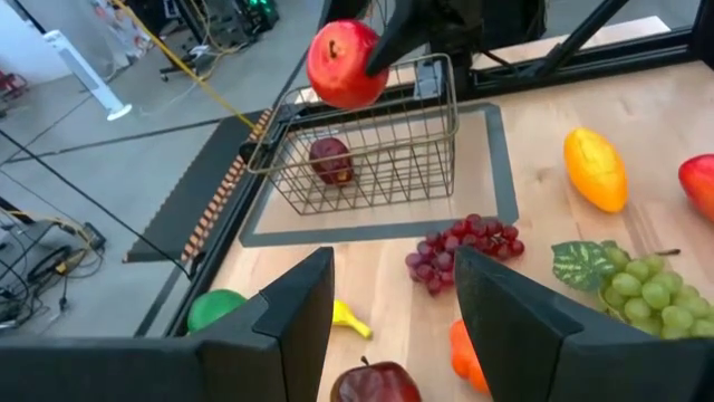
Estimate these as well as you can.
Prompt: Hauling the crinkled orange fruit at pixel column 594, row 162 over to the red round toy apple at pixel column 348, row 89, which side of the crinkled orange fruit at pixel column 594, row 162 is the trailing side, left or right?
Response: right

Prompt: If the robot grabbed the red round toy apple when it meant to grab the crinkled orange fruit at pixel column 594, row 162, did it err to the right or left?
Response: left

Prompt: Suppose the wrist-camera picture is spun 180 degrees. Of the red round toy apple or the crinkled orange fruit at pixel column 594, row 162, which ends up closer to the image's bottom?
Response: the red round toy apple

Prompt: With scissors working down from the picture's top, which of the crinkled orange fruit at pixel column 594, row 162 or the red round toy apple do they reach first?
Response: the red round toy apple

